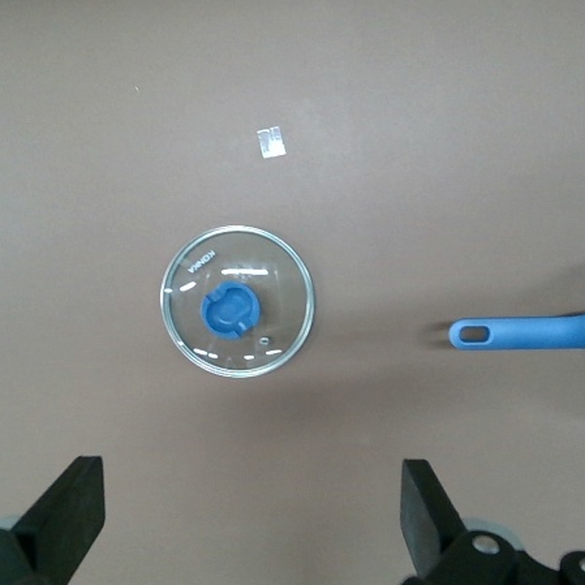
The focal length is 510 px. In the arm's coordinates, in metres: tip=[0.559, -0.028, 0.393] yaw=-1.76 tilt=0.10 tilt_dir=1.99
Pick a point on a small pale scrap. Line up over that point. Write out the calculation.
Small pale scrap: pixel (272, 147)
Spot straight below the gripper: (307, 281)
Gap right in the image ≈ -0.035 m
Gap up in the image ≈ 0.146 m
Image right, in the arm's axes = (cos(yaw), sin(yaw)) = (cos(-1.76), sin(-1.76)) = (-0.188, -0.982)
Image up, in the arm's axes = (-sin(yaw), cos(yaw)) = (0.982, -0.188)
Move = gap right · image right + gap up · image up = -0.035 · (-0.188, -0.982) + 0.146 · (0.982, -0.188) = (0.150, 0.007) m
New position = tip + move = (0.559, -0.028) + (0.150, 0.007) = (0.709, -0.021) m
Length of the move = √(0.150² + 0.007²) = 0.150 m
Lined up to begin with (within 0.02 m)? 0.150 ≥ 0.02, so no
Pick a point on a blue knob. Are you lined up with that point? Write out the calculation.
Blue knob: pixel (232, 305)
Spot straight below the gripper: (307, 281)
Gap right in the image ≈ -0.078 m
Gap up in the image ≈ -0.021 m
Image right, in the arm's axes = (cos(yaw), sin(yaw)) = (cos(-1.76), sin(-1.76)) = (-0.188, -0.982)
Image up, in the arm's axes = (-sin(yaw), cos(yaw)) = (0.982, -0.188)
Move = gap right · image right + gap up · image up = -0.078 · (-0.188, -0.982) + (-0.021) · (0.982, -0.188) = (-0.006, 0.081) m
New position = tip + move = (0.559, -0.028) + (-0.006, 0.081) = (0.553, 0.053) m
Length of the move = √((-0.006)² + 0.081²) = 0.081 m
Lined up (within 0.02 m)? 0.081 ≥ 0.02, so no
